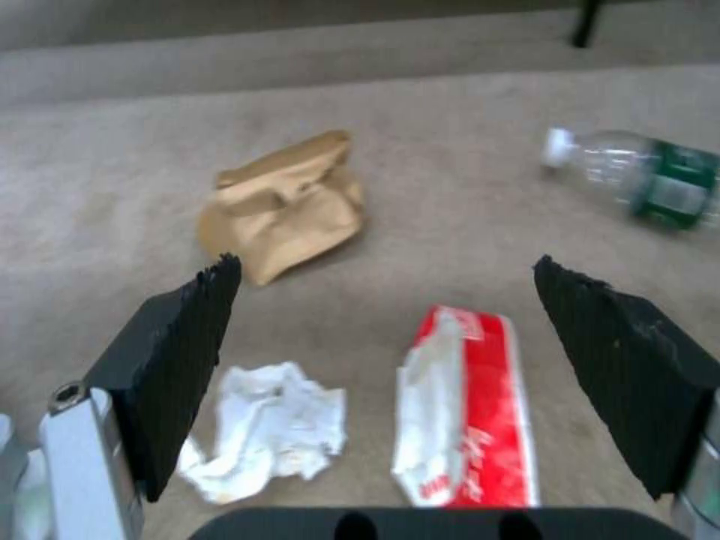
<question>I need the actual distance from the red-and-white wrapper to the creased brown paper bag, not the on-screen one. [inches] No need to be exact.</question>
<answer>9 in</answer>
<question>which is deeper the creased brown paper bag or the crumpled white tissue</question>
<answer>The creased brown paper bag</answer>
<question>What would a ruler say the creased brown paper bag is, lengthwise in inches? No need to be exact.</question>
<answer>7 in</answer>
<question>please estimate depth for the red-and-white wrapper
[inches] No need to be exact.</question>
<answer>11 in</answer>
